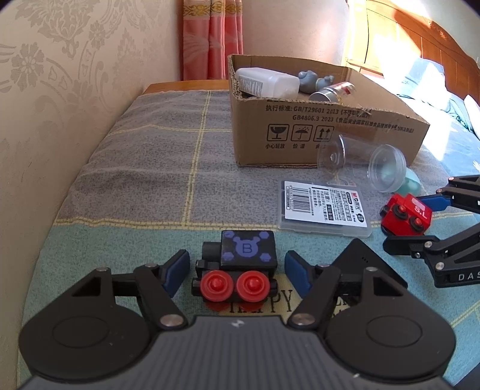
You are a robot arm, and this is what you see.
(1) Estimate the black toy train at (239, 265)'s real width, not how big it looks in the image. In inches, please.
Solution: 1.9 in
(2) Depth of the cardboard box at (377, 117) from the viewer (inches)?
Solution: 7.3 in
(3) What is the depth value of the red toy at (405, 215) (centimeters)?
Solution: 15.8 cm
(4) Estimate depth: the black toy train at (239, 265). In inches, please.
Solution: 5.0 in
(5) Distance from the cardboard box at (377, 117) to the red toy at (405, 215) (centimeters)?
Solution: 10.4 cm
